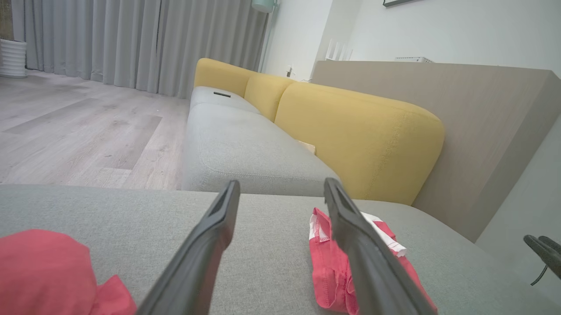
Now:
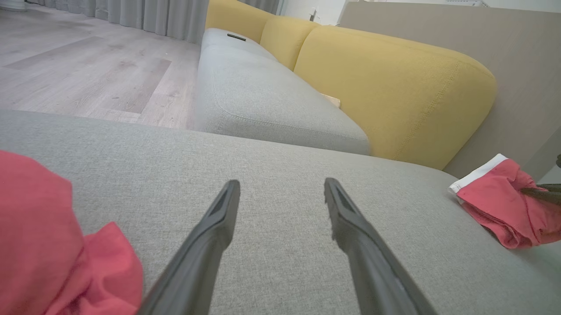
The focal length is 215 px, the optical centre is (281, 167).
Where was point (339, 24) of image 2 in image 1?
[311, 79]
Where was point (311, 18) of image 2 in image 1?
[288, 74]
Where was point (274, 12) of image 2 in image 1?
[256, 69]
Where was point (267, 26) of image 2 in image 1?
[250, 83]
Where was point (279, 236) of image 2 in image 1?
[243, 277]
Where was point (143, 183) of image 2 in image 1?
[136, 242]
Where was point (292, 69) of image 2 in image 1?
[273, 120]
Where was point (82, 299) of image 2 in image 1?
out of view
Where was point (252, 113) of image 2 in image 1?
[232, 168]
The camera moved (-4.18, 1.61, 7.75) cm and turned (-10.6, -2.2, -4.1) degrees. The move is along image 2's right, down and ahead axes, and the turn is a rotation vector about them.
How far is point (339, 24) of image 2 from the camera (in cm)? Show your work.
In image 1: (311, 79)
Lens distortion: small
Corrected for the turn = (311, 79) rotated by (10.6, 2.2, 4.1) degrees = (331, 30)
Parallax in x = 331 − 339 = -8 px, too small to triangulate
Depth by eye ≈ 165.6 cm
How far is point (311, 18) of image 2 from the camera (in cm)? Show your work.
In image 1: (288, 74)
Lens distortion: small
Corrected for the turn = (288, 74) rotated by (10.6, 2.2, 4.1) degrees = (306, 23)
Parallax in x = 306 − 311 = -5 px, too small to triangulate
Depth by eye ≈ 208.2 cm
